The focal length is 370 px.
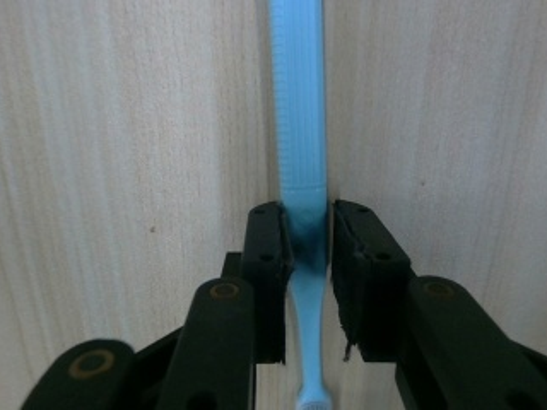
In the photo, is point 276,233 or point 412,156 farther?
point 412,156

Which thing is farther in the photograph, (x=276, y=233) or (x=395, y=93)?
(x=395, y=93)

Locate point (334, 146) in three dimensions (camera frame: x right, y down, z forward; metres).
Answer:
(0.017, -0.017, 0.104)

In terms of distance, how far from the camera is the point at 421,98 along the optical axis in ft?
0.33

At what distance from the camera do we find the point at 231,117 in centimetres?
10.1

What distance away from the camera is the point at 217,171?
10.6 centimetres

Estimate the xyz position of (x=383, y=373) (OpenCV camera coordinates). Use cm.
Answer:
(3.9, 5.9, 12.9)

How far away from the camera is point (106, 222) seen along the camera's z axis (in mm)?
110

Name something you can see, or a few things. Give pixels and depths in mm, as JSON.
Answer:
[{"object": "blue toothbrush", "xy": [298, 111], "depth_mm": 84}]

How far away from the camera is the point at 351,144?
0.341ft

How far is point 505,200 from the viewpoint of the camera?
0.11 metres

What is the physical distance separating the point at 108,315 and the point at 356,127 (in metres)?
0.10

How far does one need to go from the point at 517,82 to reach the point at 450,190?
0.03 metres

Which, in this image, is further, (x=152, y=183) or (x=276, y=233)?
(x=152, y=183)

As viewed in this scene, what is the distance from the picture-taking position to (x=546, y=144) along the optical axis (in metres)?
0.10

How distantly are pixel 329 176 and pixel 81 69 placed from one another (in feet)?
0.23

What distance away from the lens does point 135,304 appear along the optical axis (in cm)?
11.8

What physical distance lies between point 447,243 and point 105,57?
0.11m
